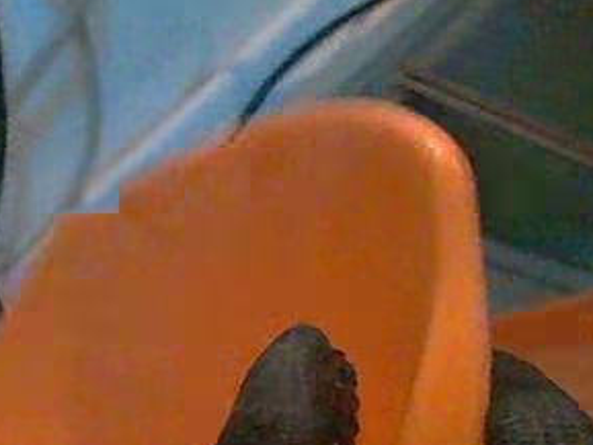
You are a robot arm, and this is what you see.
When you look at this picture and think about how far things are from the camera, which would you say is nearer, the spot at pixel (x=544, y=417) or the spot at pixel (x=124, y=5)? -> The spot at pixel (x=544, y=417)
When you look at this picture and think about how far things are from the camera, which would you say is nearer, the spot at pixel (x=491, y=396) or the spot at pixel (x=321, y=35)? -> The spot at pixel (x=491, y=396)
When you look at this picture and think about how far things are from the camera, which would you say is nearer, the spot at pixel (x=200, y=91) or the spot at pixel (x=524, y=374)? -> The spot at pixel (x=524, y=374)
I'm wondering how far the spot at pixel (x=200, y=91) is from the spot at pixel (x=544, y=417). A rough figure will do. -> Approx. 42 cm
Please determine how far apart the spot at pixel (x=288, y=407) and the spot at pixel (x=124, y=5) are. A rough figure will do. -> Approx. 41 cm
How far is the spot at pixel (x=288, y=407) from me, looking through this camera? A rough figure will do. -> Approx. 7 cm
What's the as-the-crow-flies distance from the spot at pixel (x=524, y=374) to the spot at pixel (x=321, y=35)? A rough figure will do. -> Approx. 43 cm
